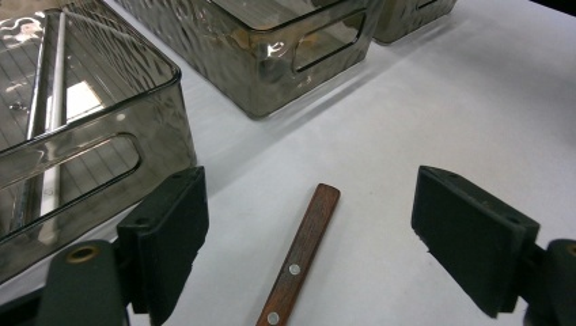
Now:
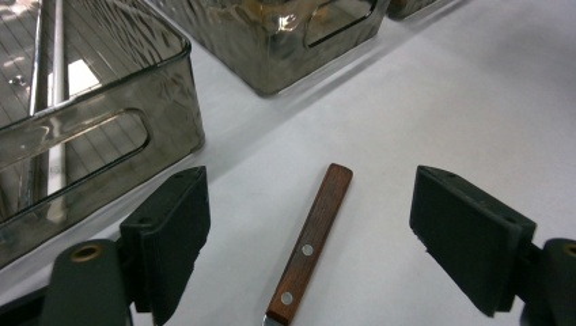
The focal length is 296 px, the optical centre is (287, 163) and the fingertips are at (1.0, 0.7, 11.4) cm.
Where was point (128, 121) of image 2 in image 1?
[122, 144]
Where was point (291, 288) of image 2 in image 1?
[278, 308]
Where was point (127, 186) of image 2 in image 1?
[119, 207]
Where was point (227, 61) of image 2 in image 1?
[220, 86]
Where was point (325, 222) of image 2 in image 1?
[312, 241]
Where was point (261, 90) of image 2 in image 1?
[252, 113]
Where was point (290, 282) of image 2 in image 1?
[277, 301]
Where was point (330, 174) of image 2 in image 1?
[318, 194]
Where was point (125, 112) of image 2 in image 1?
[117, 136]
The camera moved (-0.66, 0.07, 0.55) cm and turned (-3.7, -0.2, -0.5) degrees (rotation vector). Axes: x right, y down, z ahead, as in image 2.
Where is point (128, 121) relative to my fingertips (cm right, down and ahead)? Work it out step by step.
Same point in image 1: (122, 144)
Lens distortion: small
With the camera's turn undone = (122, 144) rotated by (3.7, 0.2, 0.5) degrees = (123, 123)
Shift in x = 123 − 128 = -5 px, too small to triangulate
Depth ≈ 20.0 cm
Right of the camera ≈ -10.9 cm
Down from the camera ≈ -2.9 cm
Offset = (right, down, depth) − fingertips = (-10.9, -2.9, 20.0) − (1.0, 0.7, 11.4) = (-11.9, -3.6, 8.6) cm
If I closed now, would that point be between the fingertips? no
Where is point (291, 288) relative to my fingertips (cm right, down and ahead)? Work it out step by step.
Same point in image 1: (278, 308)
Lens distortion: small
With the camera's turn undone = (278, 308) rotated by (3.7, 0.2, 0.5) degrees = (278, 285)
Shift in x = 278 − 291 = -13 px
Pixels from centre = 278 − 287 = -9 px
Depth = (focal length × move right − pixels from centre × move ahead) ÷ shift = (296 × (-0.66) − (-9) × 0.55) ÷ (-13) = (-195.36 − (-4.95)) ÷ (-13) = -190.41 ÷ (-13) = 14.6 cm
Right of the camera = (x − centre x) × depth ÷ focal length = (291 − 287) × 14.6 ÷ 296 = 0.2 cm
Down from the camera = (y − centre y) × depth ÷ focal length = (288 − 163) × 14.6 ÷ 296 = 6.2 cm
Offset = (right, down, depth) − fingertips = (0.2, 6.2, 14.6) − (1.0, 0.7, 11.4) = (-0.8, 5.5, 3.2) cm
If I closed now, would that point be between the fingertips? no
